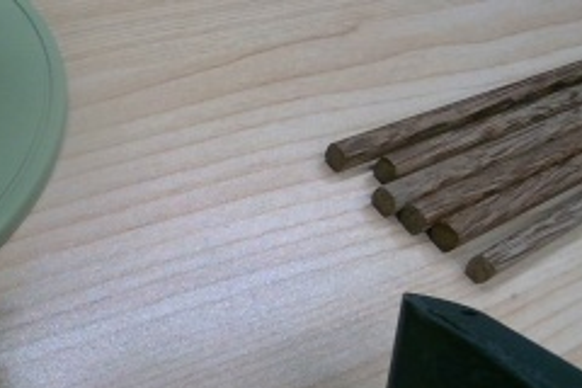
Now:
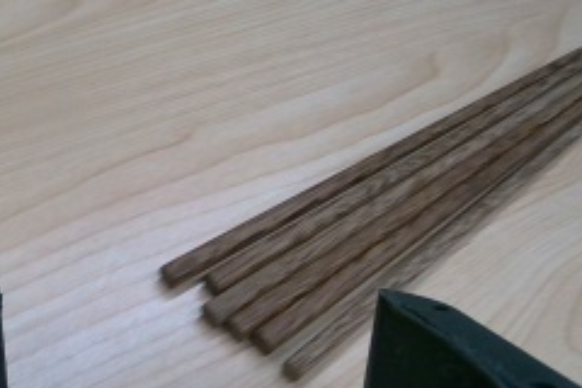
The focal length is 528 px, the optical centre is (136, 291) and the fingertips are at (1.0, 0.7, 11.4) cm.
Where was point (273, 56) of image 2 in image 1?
out of view
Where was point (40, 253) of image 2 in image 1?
[192, 120]
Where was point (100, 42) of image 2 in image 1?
out of view
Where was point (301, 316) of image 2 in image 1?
[495, 212]
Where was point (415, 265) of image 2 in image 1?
out of view
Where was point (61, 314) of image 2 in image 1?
[214, 181]
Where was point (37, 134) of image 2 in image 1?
[190, 9]
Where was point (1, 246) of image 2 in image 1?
[150, 109]
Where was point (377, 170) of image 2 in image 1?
[580, 80]
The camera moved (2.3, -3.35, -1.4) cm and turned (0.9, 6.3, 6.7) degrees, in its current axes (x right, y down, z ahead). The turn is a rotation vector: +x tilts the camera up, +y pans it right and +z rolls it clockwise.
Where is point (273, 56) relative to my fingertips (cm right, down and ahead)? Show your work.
Same point in image 1: out of view, so can't triangulate
Estimated depth ≈ 22.5 cm
Right of the camera = (x - centre x) × depth / focal length = (273 - 136) × 22.5 / 528 = 5.8 cm
Down from the camera = (y - centre y) × depth / focal length = (56 - 291) × 22.5 / 528 = -10.0 cm
Offset = (right, down, depth) - fingertips = (5.8, -10.0, 22.5) - (1.0, 0.7, 11.4) = (4.8, -10.7, 11.1) cm
Would closing now pinch that exact spot? no
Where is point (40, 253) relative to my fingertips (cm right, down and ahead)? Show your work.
Same point in image 1: (192, 120)
Lens distortion: small
Corrected for the turn = (192, 120) rotated by (-0.9, -6.3, -6.7) degrees = (114, 128)
Parallax in y = 128 - 253 = -125 px
Pixels from centre = 128 - 291 = -163 px
Depth = (focal length × move down - pixels from centre × move ahead) / parallax = (528 × (-3.35) - (-163) × (-1.4)) / (-125) = (-1768.8 - 228.2) / (-125) = -1997 / (-125) = 16.0 cm
Right of the camera = (x - centre x) × depth / focal length = (40 - 136) × 16.0 / 528 = -2.9 cm
Down from the camera = (y - centre y) × depth / focal length = (253 - 291) × 16.0 / 528 = -1.2 cm
Offset = (right, down, depth) - fingertips = (-2.9, -1.2, 16.0) - (1.0, 0.7, 11.4) = (-3.9, -1.9, 4.6) cm
Would closing now pinch that exact spot? no
